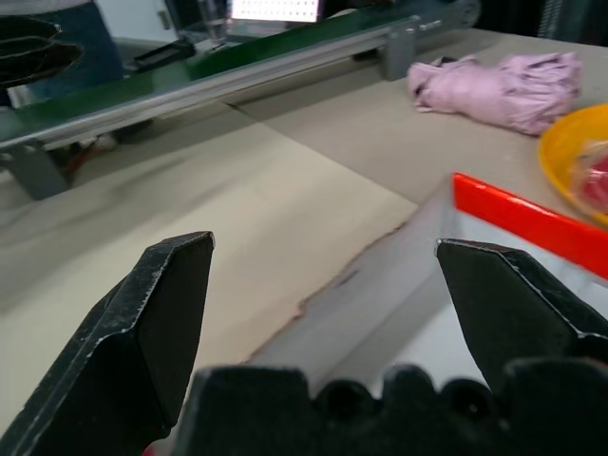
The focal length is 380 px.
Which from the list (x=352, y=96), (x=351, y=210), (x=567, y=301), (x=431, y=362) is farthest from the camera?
(x=352, y=96)

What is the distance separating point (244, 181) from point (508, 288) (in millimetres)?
329

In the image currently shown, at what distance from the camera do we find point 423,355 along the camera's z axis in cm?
21.2

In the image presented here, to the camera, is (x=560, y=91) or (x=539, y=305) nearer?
(x=539, y=305)

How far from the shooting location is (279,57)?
41.4cm

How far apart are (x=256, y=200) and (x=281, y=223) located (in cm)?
4.5

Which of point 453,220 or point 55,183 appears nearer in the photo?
point 453,220

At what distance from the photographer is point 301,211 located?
33.1 centimetres

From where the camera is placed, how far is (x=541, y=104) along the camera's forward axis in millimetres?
336

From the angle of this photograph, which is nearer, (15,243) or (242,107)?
(15,243)

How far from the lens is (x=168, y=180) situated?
0.409 metres

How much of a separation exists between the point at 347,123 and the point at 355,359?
29.6cm

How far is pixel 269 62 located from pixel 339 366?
0.330 meters

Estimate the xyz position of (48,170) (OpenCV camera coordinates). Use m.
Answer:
(-0.268, -0.059, 0.397)

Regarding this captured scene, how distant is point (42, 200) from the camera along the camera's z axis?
0.418 metres

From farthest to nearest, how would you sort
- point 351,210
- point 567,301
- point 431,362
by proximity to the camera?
point 351,210 > point 431,362 > point 567,301

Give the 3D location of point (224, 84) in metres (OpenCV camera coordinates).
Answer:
(-0.081, -0.152, 0.402)

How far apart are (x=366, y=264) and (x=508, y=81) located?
0.279 metres

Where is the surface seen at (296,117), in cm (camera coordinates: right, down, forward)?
(-0.4, -13.5, 46.7)

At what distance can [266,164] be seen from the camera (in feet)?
1.309

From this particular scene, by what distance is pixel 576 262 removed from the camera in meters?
0.179

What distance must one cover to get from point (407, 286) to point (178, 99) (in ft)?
0.999

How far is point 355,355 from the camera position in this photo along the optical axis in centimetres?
21.9
